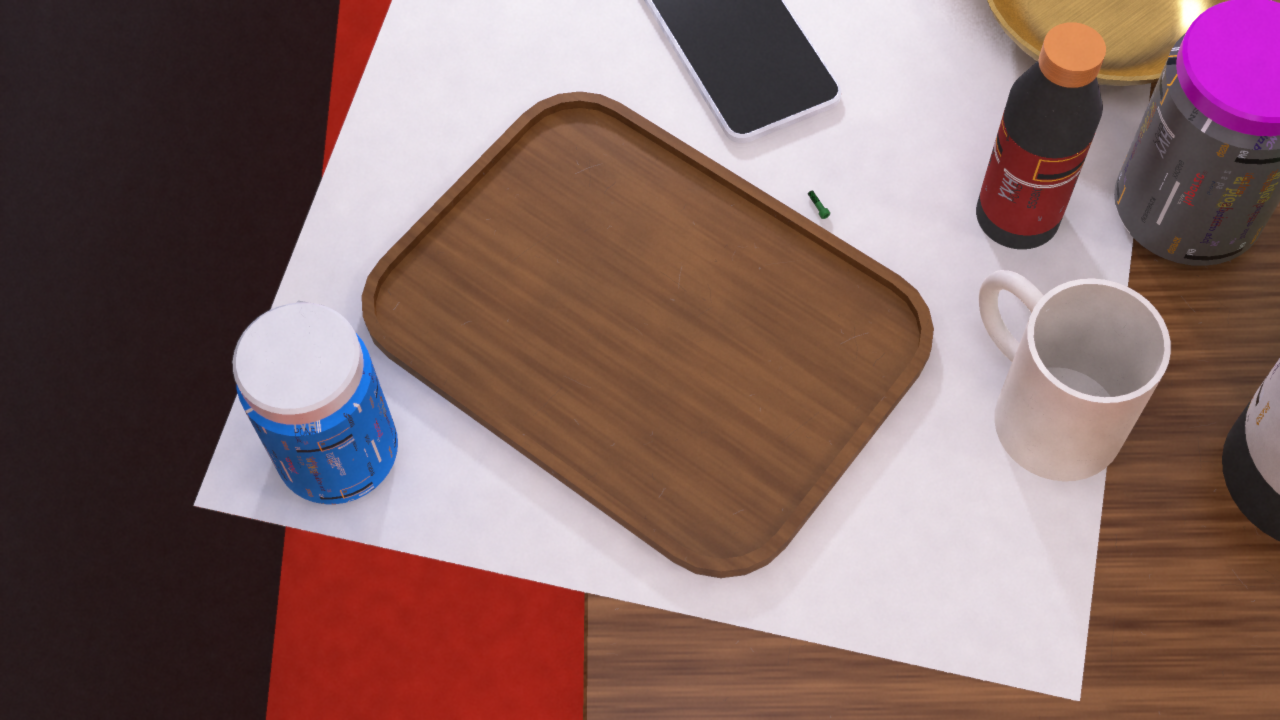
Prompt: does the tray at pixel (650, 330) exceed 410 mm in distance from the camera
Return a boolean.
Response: True

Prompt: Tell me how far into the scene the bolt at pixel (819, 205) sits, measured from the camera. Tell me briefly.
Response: About 924 mm from the camera.

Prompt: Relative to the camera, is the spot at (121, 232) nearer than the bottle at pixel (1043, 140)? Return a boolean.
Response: False

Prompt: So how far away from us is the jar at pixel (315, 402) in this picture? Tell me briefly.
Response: 755 mm.

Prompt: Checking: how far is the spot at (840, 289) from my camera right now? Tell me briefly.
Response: That's 901 mm.

